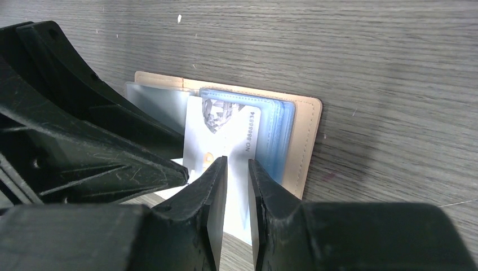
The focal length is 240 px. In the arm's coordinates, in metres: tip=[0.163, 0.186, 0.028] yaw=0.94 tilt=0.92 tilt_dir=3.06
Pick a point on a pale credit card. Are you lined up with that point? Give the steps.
Pale credit card: pixel (221, 121)
Where the gripper would land if lowered straight down: (240, 162)
Offset right in the picture ≈ -0.013 m
Offset up in the picture ≈ 0.025 m
Picture right, in the arm's axes = (cos(yaw), sin(yaw)) = (cos(0.94), sin(0.94)) = (0.590, 0.808)
Picture up, in the arm's axes = (-sin(yaw), cos(yaw)) = (-0.808, 0.590)
Move = offset right × picture right + offset up × picture up = -0.013 × (0.590, 0.808) + 0.025 × (-0.808, 0.590) = (-0.028, 0.004) m
Target = tip + move = (0.163, 0.186) + (-0.028, 0.004) = (0.135, 0.190) m
Length of the move = √((-0.028)² + 0.004²) = 0.028 m
Lined up (within 0.02 m)? 0.028 ≥ 0.02, so no
